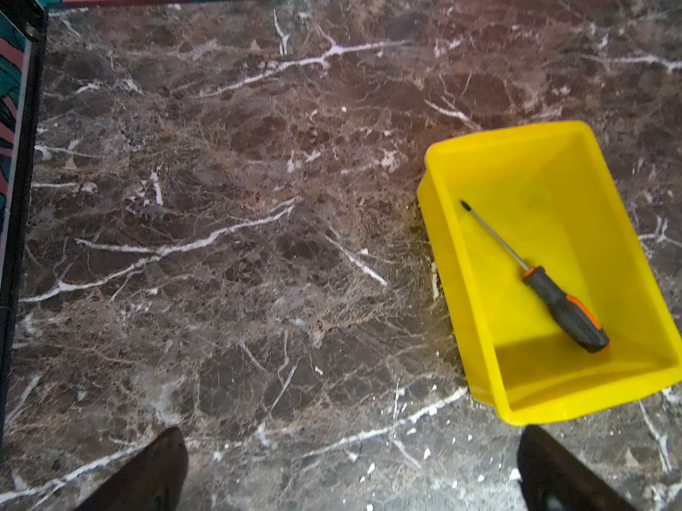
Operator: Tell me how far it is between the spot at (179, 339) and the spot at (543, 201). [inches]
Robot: 16.6 inches
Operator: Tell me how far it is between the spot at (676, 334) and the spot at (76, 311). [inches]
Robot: 21.8 inches
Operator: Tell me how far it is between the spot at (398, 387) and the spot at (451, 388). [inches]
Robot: 2.1 inches
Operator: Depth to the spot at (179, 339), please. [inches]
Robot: 13.3 inches
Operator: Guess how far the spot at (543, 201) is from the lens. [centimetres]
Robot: 38.8 centimetres
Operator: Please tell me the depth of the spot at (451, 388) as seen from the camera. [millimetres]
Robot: 336 millimetres
